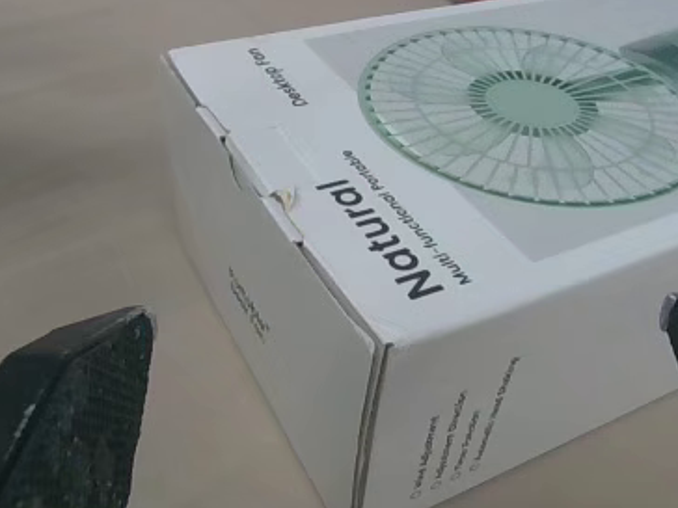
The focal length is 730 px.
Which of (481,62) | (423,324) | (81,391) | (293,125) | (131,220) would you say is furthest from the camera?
(131,220)

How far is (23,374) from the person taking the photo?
0.072m

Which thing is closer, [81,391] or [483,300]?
[81,391]

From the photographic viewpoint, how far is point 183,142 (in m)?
0.245

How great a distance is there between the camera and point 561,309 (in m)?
0.169

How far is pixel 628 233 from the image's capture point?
177 millimetres

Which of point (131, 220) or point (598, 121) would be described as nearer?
point (598, 121)

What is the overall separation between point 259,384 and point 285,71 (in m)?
0.102

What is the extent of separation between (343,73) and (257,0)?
262 millimetres

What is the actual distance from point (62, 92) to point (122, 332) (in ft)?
1.037

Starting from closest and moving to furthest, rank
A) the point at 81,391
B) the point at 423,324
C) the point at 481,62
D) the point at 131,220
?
the point at 81,391
the point at 423,324
the point at 481,62
the point at 131,220

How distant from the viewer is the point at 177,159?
0.259m

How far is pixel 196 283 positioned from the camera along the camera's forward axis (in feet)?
0.908

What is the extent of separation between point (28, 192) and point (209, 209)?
0.377ft

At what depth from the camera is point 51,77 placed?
38.0 centimetres

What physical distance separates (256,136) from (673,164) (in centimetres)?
11.8

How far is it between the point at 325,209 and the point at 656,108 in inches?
4.61

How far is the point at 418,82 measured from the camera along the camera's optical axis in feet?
0.760

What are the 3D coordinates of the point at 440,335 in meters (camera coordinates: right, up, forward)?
(0.021, -0.017, 0.153)

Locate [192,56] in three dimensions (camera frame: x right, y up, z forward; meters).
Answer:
(-0.048, 0.065, 0.239)

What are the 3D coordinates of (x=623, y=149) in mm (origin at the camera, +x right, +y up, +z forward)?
(82, 30, 206)

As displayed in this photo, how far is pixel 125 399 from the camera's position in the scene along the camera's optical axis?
0.090 meters

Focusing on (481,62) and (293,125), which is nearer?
(293,125)
